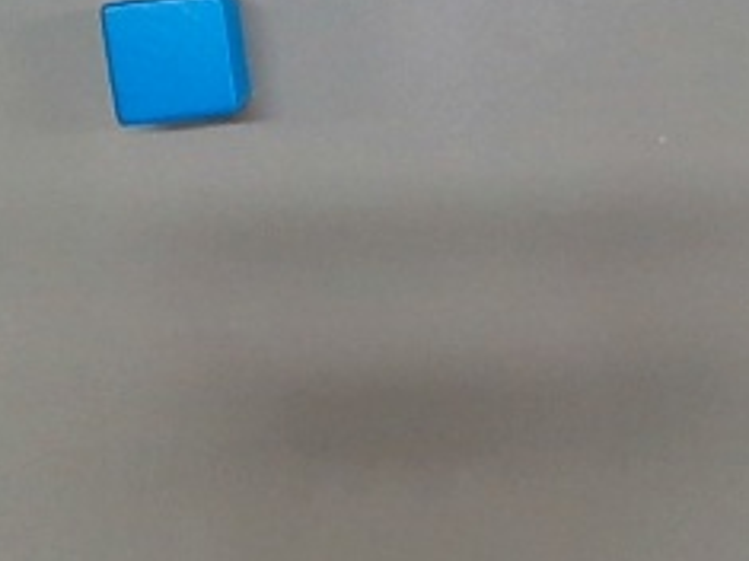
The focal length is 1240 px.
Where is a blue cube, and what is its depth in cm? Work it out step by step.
Position in the image: (173, 58)
Edges: (106, 69), (248, 52)
Span in pixels = √((248 − 106)² + (69 − 52)²) = 143 px
Real span ≈ 5.8 cm
Depth = focal length × real span / span in pixels = 1240 × 5.8 / 143 = 50.3 cm
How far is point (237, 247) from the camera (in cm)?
55.9
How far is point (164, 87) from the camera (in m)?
0.50
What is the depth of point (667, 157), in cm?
54.9
